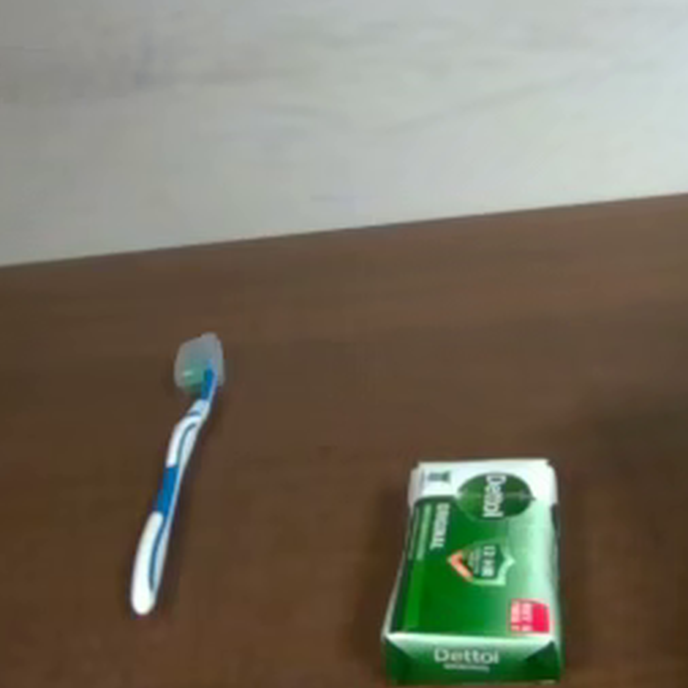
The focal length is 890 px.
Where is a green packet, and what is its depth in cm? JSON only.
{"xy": [471, 615], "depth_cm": 28.0}
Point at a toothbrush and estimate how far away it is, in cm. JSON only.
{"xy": [199, 368], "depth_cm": 46.2}
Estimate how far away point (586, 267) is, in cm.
53.8
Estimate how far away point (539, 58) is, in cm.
57.2
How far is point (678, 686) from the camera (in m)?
0.28
